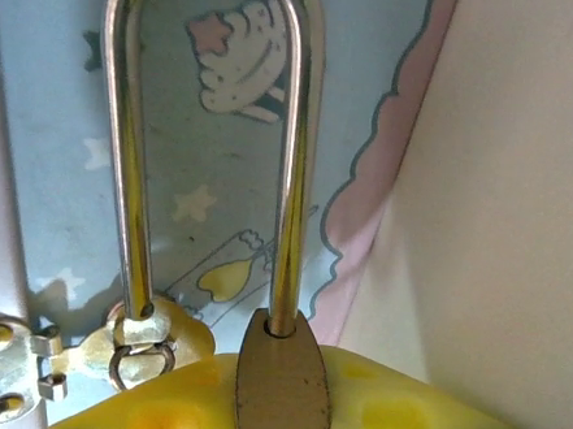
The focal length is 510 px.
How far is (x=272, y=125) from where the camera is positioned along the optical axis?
7.6 cm

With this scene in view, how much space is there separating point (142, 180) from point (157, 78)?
0.015 m

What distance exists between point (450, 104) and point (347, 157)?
0.018 m

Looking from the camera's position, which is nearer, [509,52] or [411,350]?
[509,52]

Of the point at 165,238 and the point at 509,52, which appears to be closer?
the point at 509,52

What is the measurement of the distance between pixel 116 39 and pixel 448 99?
0.045m

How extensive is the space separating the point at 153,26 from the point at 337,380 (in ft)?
0.190

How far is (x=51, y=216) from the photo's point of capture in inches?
3.00

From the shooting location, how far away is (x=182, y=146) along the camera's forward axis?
0.246 ft

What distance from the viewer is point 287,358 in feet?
0.236

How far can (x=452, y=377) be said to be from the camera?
75 mm

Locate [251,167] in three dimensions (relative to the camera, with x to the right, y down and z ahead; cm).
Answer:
(-0.6, -0.7, 8.0)

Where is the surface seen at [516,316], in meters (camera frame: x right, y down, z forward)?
(0.028, 0.012, 0.063)

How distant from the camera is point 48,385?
0.291 feet

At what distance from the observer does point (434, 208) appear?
7.6 cm

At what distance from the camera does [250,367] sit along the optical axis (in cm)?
7.0

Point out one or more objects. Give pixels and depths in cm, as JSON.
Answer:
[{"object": "box", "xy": [211, 185], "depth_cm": 8.0}]
